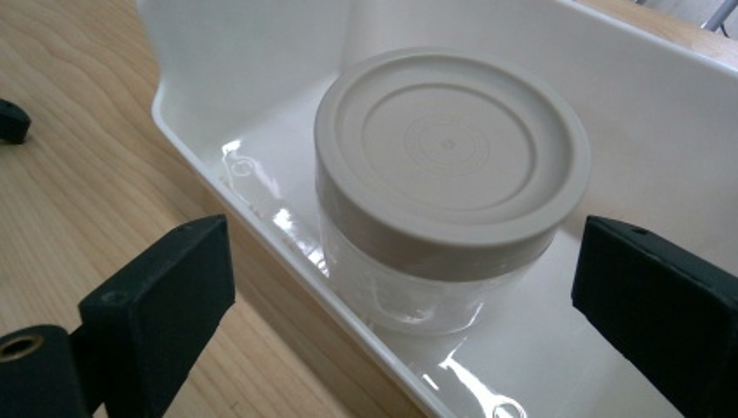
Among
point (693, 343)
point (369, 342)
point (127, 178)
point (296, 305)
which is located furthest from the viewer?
point (127, 178)

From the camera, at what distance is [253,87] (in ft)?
0.699

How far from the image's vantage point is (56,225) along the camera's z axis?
0.628 ft

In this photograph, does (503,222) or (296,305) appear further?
(296,305)

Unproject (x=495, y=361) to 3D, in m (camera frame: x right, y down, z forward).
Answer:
(0.054, 0.064, 0.159)

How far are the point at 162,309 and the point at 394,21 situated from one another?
0.209 metres

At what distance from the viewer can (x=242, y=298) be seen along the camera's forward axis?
0.173m

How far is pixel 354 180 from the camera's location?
0.321 ft

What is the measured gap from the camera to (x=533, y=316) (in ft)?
0.558

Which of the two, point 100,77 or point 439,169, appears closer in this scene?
point 439,169

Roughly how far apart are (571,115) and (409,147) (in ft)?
0.164

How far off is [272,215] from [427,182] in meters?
0.115

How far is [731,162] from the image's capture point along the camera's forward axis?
0.139 m

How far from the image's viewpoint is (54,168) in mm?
212

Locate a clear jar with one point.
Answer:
(408, 286)

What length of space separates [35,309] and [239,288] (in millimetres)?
89

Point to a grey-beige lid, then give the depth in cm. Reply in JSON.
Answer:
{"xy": [448, 147], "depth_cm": 11.2}

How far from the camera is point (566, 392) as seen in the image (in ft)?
0.501

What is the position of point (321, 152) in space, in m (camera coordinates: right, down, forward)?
(-0.013, -0.015, 0.102)
